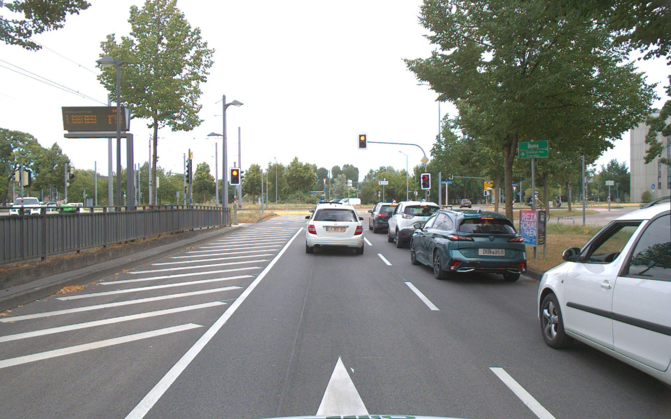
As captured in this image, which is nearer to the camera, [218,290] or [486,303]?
[486,303]

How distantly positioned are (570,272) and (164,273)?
8518mm

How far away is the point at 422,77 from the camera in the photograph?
18.2 m

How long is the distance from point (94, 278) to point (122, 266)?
1.55m

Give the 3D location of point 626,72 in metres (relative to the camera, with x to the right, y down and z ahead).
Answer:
(8.33, -3.71, 16.45)

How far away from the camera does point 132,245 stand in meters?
14.4

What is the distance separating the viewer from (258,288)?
398 inches

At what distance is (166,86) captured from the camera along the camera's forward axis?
16981 millimetres

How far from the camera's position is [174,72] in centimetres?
1825

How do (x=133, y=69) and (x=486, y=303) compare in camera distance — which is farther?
(x=133, y=69)

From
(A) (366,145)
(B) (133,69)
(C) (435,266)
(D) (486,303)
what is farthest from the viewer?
(A) (366,145)

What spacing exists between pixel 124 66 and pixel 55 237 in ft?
24.7

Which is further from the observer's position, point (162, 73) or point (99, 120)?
point (162, 73)

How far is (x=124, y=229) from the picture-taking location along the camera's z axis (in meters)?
14.2

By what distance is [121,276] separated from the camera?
11.3 meters

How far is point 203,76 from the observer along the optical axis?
1808cm

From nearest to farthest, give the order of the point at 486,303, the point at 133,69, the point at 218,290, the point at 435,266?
the point at 486,303 → the point at 218,290 → the point at 435,266 → the point at 133,69

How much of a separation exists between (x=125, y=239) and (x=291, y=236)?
1058cm

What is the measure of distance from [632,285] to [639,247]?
0.33 meters

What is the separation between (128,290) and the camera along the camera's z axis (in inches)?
378

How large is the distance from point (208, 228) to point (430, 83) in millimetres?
11659

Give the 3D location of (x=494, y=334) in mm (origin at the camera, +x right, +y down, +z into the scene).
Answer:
(1864, 1481, 6842)

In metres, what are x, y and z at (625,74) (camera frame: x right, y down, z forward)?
(8.35, -3.68, 16.54)
